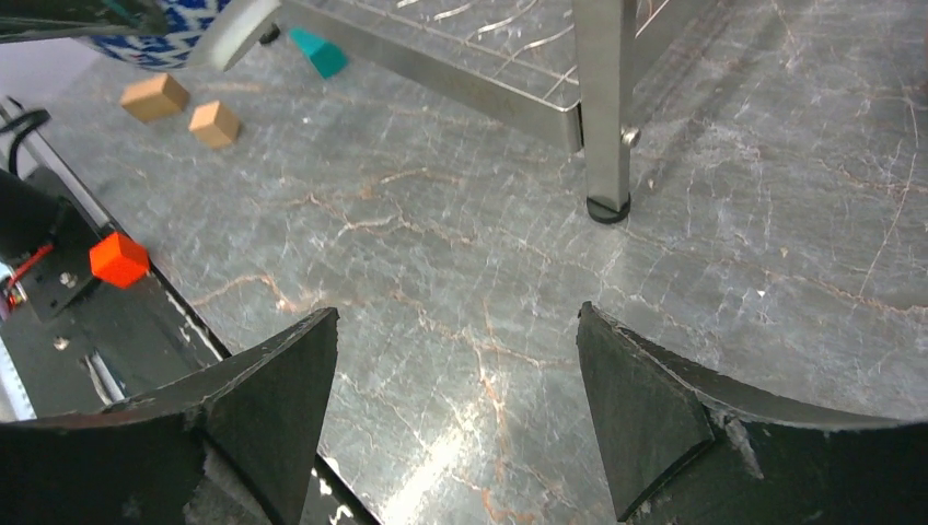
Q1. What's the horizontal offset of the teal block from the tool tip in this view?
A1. Compared with the fingertips, the teal block sits off to the side by 109 millimetres to the left.

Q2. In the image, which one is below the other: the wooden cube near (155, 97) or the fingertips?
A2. The fingertips appear below the wooden cube near (155, 97) in the image.

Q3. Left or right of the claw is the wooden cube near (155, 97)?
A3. Measured against the claw, the wooden cube near (155, 97) lies left.

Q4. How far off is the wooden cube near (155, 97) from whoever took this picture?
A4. The wooden cube near (155, 97) is at a depth of 430 millimetres.

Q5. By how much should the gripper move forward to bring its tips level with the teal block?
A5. The remaining forward travel before the fingers are even with the teal block is 291 millimetres.

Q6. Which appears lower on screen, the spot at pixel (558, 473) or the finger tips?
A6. The spot at pixel (558, 473) is lower in the camera image.

